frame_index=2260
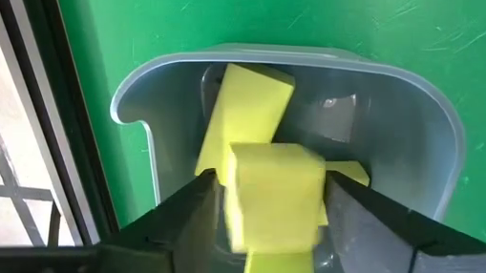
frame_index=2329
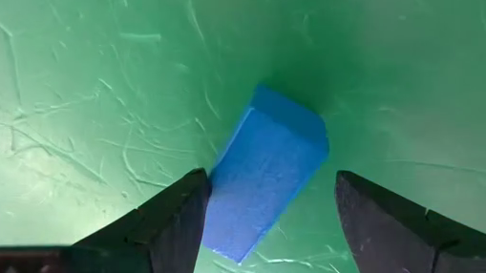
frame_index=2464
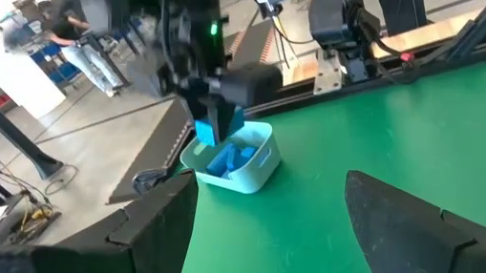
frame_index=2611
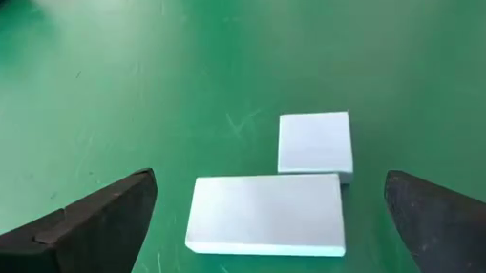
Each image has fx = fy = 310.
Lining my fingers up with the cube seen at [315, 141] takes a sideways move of 2 cm right.
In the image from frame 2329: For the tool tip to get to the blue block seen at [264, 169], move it 0 cm left, 1 cm up and 1 cm back.
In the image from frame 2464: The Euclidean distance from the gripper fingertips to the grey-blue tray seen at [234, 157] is 41 cm.
